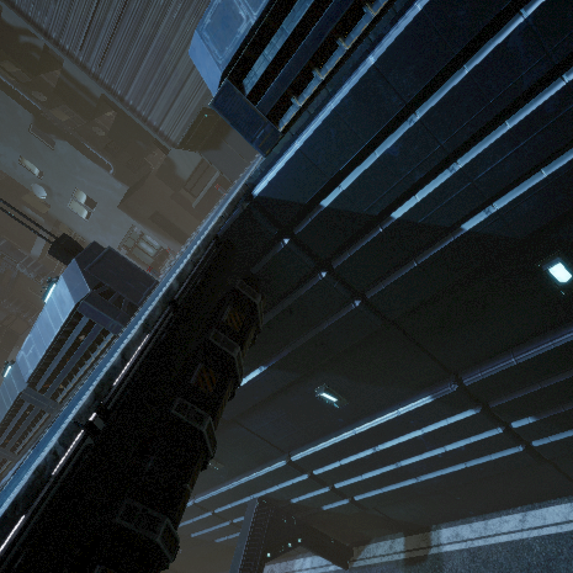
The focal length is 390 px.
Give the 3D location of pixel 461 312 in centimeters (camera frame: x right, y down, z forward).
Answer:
(343, 53, 754)

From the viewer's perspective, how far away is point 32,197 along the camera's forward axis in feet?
89.7

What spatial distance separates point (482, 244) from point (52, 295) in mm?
10634

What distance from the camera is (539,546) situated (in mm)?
10126

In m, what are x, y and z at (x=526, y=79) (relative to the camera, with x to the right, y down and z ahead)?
(3.04, -2.59, 5.06)

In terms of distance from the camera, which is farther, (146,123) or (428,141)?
(146,123)

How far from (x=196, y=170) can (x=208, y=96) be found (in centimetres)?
624

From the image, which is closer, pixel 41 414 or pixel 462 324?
pixel 462 324

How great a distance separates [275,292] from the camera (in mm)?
7959

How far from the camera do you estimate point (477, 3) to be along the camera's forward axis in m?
4.77

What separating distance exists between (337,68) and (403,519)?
13751 mm

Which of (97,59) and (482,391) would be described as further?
(97,59)

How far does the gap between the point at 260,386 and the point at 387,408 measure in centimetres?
330

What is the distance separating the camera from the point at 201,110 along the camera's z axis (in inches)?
689

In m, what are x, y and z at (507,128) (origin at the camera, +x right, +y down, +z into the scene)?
(3.01, -2.13, 5.43)

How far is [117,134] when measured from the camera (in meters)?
22.2

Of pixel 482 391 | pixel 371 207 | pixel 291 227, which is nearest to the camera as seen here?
pixel 371 207

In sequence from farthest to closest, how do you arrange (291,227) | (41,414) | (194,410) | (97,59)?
(97,59) → (41,414) → (291,227) → (194,410)

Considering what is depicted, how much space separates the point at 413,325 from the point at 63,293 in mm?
8833

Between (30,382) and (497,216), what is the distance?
14133 mm

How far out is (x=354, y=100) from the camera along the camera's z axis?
5.65 meters

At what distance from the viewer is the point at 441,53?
512 cm

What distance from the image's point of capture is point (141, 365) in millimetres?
5053
